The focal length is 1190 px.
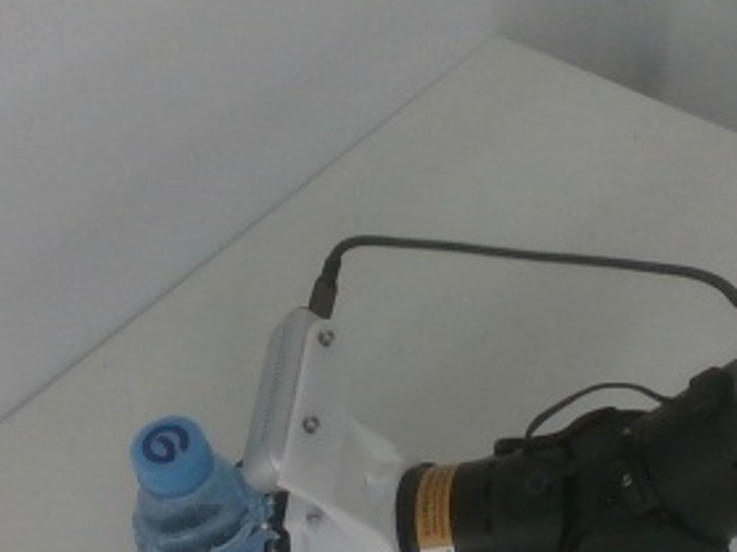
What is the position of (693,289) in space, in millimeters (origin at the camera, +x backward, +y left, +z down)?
(-742, -203, 8)

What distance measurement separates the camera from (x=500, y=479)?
46.6 cm

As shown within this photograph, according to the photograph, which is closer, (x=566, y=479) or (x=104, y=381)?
(x=566, y=479)

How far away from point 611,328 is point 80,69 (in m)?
0.343

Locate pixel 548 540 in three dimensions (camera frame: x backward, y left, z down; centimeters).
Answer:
(-44.7, -6.8, 10.0)

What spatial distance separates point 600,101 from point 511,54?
0.092 metres

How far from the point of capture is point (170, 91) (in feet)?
2.364

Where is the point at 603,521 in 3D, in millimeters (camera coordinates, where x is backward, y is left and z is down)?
(-433, -87, 91)

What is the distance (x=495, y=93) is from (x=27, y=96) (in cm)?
37.7

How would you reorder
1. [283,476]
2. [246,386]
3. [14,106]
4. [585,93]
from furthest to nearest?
[585,93]
[246,386]
[14,106]
[283,476]

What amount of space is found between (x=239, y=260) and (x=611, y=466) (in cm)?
42.1

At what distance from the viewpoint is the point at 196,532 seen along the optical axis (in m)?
0.503

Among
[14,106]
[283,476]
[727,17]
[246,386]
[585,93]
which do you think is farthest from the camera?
[727,17]

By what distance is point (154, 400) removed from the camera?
732 millimetres

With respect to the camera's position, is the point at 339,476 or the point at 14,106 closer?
the point at 339,476

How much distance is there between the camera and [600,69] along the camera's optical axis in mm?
1114

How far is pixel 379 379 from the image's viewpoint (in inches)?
28.42

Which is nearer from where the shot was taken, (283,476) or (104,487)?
(283,476)

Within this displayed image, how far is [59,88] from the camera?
66.0 cm

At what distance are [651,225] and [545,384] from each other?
0.490ft

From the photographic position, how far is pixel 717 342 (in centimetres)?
70.9

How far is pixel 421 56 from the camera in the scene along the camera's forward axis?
35.18 inches

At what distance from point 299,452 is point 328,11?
0.417 metres
